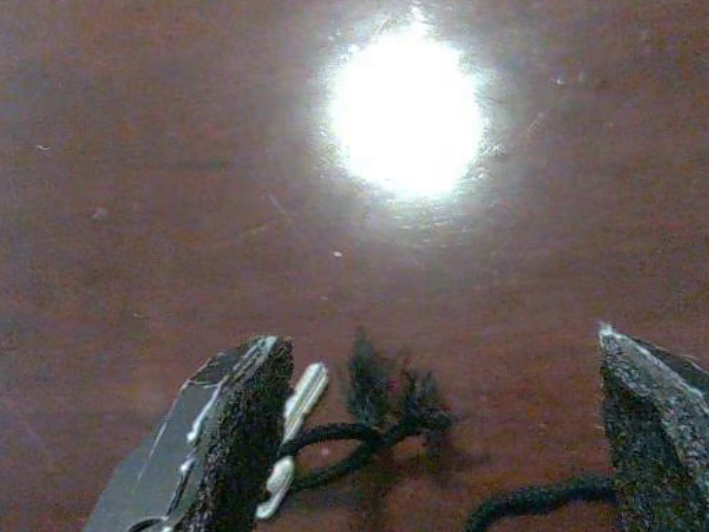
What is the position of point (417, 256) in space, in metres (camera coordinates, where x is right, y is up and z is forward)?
(0.017, 0.002, 0.155)

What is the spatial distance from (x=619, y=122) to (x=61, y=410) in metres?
0.183

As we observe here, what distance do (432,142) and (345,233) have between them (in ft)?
0.119

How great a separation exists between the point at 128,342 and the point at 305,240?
64 mm

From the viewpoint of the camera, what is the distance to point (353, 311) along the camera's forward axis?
0.513 ft

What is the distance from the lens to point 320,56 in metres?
0.183

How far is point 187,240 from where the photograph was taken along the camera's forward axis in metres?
0.179

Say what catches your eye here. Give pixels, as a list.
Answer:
- key [288, 435]

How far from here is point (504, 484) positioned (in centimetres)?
13.4

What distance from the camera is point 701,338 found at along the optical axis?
0.420ft

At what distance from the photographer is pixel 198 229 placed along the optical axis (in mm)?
178

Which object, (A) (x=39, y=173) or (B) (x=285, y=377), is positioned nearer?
(B) (x=285, y=377)

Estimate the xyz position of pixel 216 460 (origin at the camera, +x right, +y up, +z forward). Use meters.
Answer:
(-0.018, -0.025, 0.073)

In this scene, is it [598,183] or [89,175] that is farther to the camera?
[89,175]

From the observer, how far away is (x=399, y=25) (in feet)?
0.585

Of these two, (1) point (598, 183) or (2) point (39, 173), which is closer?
(1) point (598, 183)

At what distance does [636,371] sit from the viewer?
3.51 inches

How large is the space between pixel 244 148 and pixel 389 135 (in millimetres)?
47
